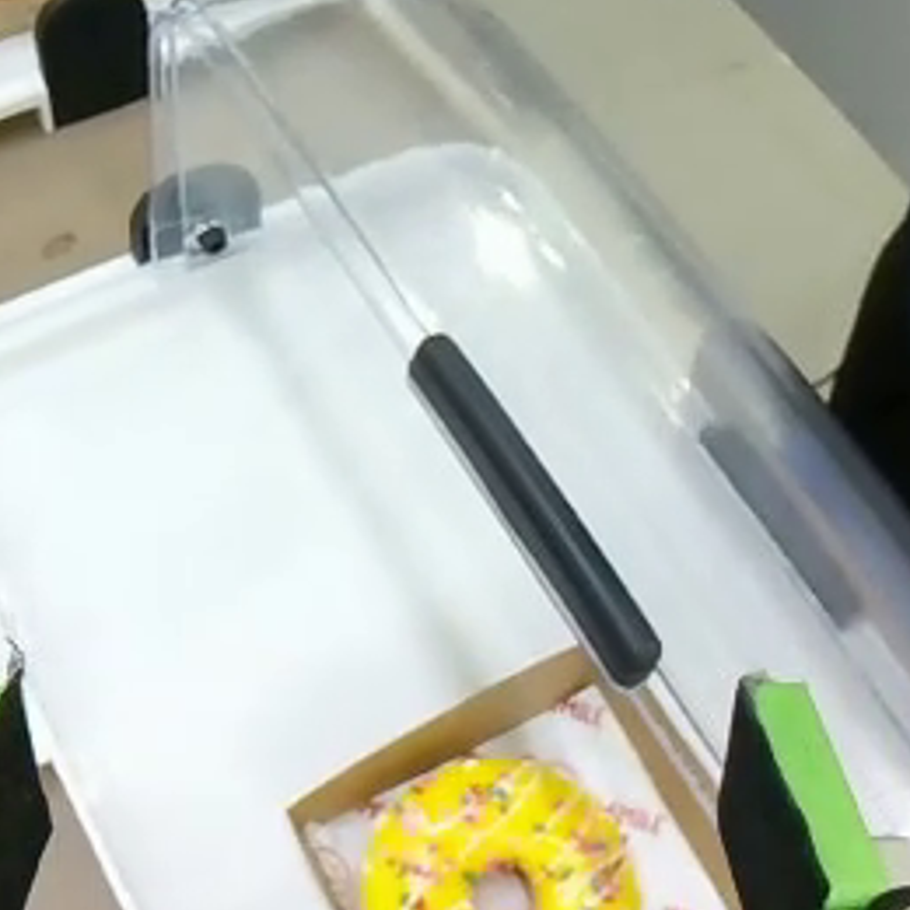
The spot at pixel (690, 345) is 0.17 m above the table.
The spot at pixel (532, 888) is 0.03 m above the table.
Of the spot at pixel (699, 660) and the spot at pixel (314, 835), the spot at pixel (699, 660) is higher.
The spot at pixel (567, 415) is 0.19 m above the table.
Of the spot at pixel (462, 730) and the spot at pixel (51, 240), the spot at pixel (462, 730) is higher.
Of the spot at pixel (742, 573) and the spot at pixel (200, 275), the spot at pixel (742, 573) is higher.
